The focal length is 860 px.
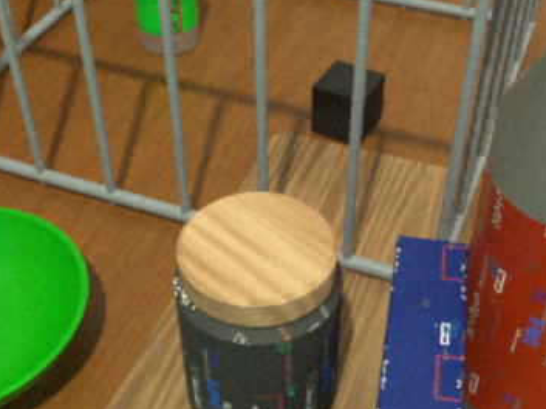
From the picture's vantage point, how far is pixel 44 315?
0.416 metres

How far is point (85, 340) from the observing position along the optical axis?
0.414 meters

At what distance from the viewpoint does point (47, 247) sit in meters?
0.427

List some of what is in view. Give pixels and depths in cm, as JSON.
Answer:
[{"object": "block", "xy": [339, 98], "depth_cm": 50.6}, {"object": "jar", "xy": [259, 316], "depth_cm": 30.8}]

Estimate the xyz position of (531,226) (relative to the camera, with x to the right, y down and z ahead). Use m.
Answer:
(0.087, 0.008, 0.289)

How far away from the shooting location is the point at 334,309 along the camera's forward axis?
12.89 inches

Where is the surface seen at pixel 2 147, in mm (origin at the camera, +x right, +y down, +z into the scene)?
(-164, -34, 525)

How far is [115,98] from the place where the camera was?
1.848 feet

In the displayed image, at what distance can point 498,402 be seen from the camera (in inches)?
13.75

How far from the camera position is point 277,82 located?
1.887 feet

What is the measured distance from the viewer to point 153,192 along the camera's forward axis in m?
0.494
